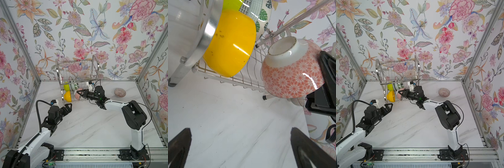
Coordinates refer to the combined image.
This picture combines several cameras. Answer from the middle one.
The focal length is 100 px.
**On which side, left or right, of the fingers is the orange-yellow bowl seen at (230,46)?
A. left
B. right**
A. left

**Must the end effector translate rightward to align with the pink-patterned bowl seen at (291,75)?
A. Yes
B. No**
A. Yes

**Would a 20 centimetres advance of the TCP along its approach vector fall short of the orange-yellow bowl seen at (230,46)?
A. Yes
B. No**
B. No

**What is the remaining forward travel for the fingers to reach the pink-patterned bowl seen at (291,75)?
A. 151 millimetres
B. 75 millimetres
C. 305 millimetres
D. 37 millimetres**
B. 75 millimetres

